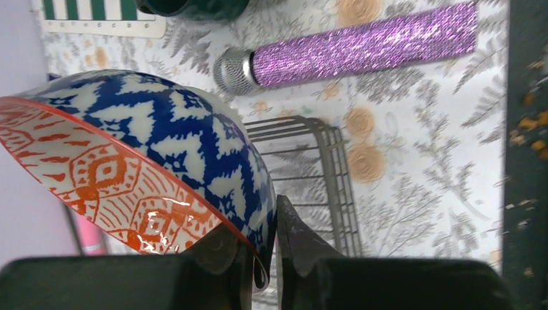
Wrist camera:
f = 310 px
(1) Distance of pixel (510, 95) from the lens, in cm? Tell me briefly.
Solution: From the lens, pixel (510, 95) is about 24.9 cm away.
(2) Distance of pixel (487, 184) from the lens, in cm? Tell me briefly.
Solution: From the lens, pixel (487, 184) is about 26.0 cm away.
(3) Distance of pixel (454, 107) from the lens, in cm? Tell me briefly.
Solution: From the lens, pixel (454, 107) is about 26.1 cm away.
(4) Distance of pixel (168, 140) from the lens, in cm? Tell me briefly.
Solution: From the lens, pixel (168, 140) is about 8.6 cm away.
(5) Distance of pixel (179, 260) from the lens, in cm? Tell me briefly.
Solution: From the lens, pixel (179, 260) is about 3.3 cm away.
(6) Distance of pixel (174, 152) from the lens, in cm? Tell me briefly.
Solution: From the lens, pixel (174, 152) is about 8.5 cm away.
